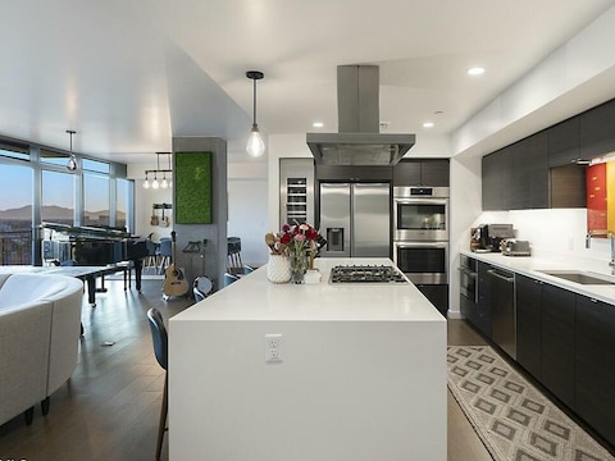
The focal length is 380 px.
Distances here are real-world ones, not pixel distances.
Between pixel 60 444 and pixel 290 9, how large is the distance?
9.47 feet

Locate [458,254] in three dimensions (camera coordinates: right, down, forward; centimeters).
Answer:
(206, 32, 495)

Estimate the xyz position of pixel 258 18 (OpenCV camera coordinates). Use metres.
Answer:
(-0.26, -1.14, 2.02)

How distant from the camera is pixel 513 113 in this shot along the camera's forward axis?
2950 mm

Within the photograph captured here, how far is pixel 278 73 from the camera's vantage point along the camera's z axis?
2.82 m

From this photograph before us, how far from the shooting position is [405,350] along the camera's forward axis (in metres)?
1.61

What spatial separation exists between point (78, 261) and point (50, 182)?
2079 millimetres

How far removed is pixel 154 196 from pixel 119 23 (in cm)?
841

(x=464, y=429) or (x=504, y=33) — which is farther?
(x=464, y=429)

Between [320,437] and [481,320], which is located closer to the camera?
[320,437]

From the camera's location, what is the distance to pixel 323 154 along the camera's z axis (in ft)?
9.91

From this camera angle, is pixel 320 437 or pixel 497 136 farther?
pixel 497 136

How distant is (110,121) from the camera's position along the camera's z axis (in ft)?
17.1

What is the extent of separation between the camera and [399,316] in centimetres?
166

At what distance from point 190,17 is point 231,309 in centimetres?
154

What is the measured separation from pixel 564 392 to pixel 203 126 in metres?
5.18

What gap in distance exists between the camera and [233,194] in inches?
414

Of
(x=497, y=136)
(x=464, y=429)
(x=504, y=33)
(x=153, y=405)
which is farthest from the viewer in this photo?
(x=497, y=136)

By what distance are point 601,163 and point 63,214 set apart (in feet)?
29.6

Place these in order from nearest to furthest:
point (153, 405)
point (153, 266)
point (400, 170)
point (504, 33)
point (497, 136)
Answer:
point (504, 33) < point (153, 405) < point (497, 136) < point (400, 170) < point (153, 266)

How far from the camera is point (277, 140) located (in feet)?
16.9

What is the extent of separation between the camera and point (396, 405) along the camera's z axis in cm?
163

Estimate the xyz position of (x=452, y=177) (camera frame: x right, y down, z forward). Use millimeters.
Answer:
(1999, -728, 4944)
